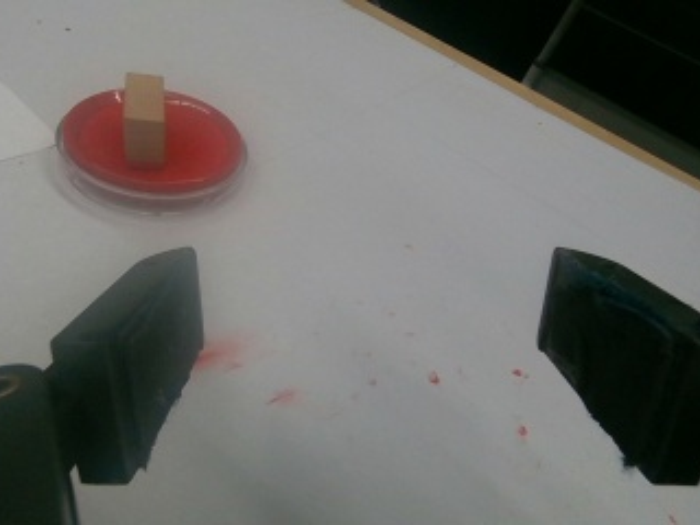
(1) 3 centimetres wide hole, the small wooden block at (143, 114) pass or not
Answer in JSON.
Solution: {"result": true}
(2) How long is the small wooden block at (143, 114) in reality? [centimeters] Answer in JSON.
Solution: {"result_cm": 3.8}
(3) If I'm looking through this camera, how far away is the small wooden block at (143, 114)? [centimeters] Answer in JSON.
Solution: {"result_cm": 17.9}
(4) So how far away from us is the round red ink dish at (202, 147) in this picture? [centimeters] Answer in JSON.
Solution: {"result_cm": 21.4}
